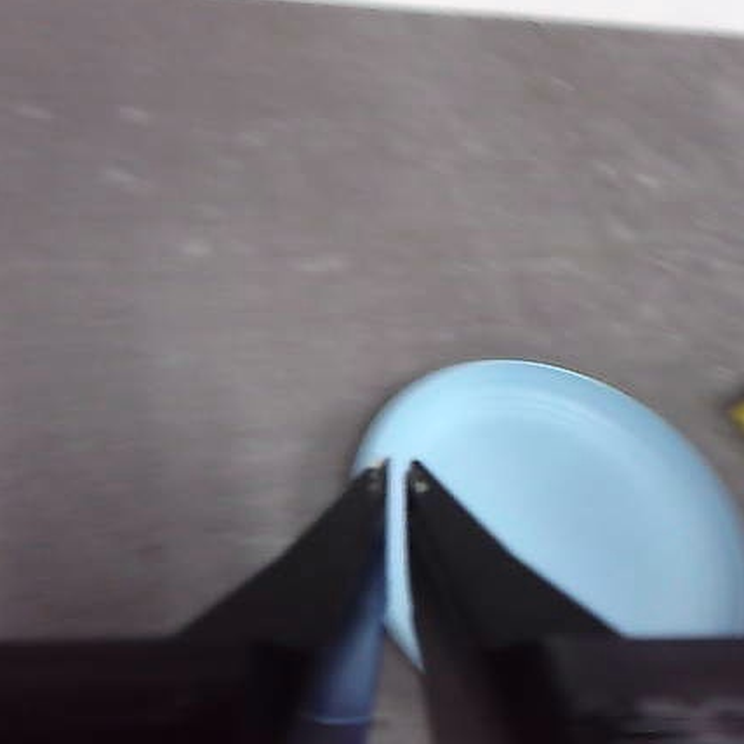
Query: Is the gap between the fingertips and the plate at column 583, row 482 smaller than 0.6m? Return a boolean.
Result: true
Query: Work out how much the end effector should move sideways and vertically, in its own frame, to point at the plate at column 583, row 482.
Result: 0.100m right and 0.155m down
